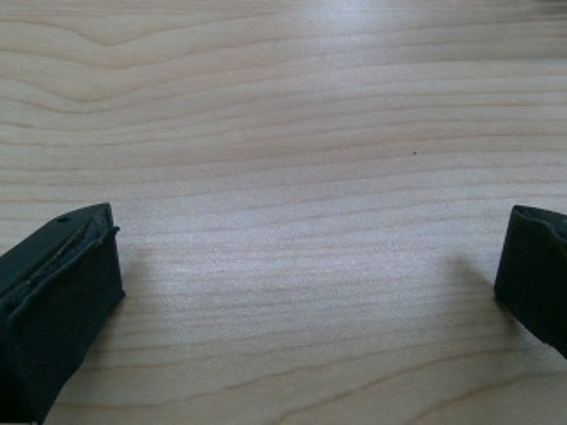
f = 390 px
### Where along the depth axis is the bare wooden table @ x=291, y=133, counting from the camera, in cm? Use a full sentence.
The z-distance from the camera to the bare wooden table @ x=291, y=133 is 11.6 cm.

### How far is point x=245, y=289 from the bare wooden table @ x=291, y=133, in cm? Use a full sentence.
Going straight from point x=245, y=289 to the bare wooden table @ x=291, y=133 covers 4.9 cm.

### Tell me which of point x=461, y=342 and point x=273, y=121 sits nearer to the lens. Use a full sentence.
The nearer to the camera, of point x=461, y=342 and point x=273, y=121, is point x=461, y=342.

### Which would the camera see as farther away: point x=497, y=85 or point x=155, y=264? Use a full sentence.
Of point x=497, y=85 and point x=155, y=264, the more remote from the camera is point x=497, y=85.

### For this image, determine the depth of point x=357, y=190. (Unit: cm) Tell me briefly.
Judging by eye, point x=357, y=190 is 10.9 cm from the camera.

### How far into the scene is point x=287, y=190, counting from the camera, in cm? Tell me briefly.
Point x=287, y=190 is at a depth of 10.8 cm.

